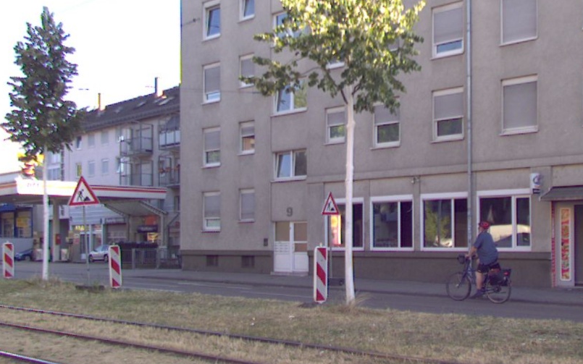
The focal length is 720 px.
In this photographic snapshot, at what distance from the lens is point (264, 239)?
1132 inches

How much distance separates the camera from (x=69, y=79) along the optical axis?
67.2ft

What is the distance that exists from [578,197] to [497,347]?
1188 centimetres

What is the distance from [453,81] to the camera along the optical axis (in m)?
23.2

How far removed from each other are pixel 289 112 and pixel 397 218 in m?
6.64

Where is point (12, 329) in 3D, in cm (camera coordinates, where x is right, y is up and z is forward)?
(-456, -237, 1205)

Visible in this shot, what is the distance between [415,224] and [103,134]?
4415cm

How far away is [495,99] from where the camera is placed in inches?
870

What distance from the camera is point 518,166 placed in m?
21.4

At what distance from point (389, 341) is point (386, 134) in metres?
18.4

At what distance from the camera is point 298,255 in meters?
27.7

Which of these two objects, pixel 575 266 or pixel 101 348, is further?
pixel 575 266

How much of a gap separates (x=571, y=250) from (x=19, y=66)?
52.8ft

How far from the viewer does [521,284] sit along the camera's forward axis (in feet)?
55.8

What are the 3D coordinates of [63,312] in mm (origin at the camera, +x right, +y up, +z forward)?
(-4607, -2578, 14855)

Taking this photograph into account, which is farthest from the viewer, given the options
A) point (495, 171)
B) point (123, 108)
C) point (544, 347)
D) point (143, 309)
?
point (123, 108)

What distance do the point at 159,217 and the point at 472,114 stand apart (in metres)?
40.0

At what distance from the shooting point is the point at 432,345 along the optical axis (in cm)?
933

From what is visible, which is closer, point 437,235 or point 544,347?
point 544,347

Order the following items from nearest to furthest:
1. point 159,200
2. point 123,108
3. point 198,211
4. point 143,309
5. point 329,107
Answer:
1. point 143,309
2. point 329,107
3. point 198,211
4. point 159,200
5. point 123,108

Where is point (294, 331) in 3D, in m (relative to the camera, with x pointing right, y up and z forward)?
(0.06, -2.21, 10.92)

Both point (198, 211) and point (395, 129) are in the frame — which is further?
point (198, 211)

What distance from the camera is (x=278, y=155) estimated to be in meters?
29.1
